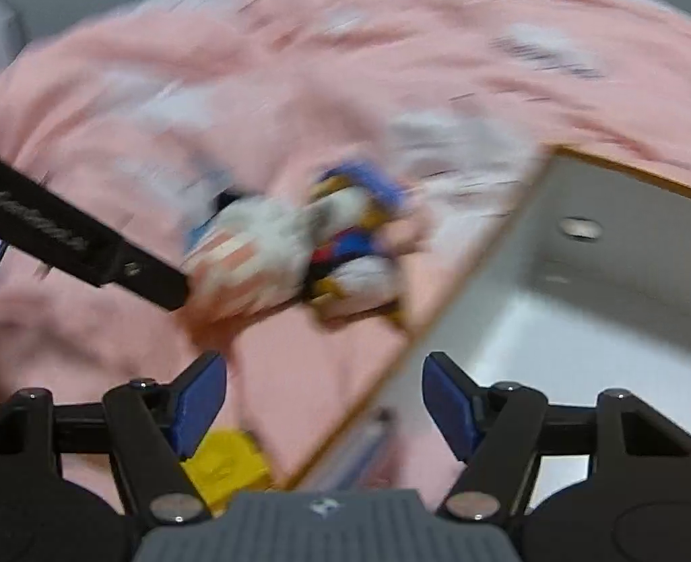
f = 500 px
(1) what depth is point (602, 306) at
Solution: Its depth is about 35.8 cm.
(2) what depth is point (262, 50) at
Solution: Its depth is about 56.5 cm.
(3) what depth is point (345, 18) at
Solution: Its depth is about 60.7 cm.
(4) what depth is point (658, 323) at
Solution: Its depth is about 33.5 cm.
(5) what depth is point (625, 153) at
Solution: Its depth is about 45.1 cm.
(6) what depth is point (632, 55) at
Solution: Its depth is about 59.6 cm.
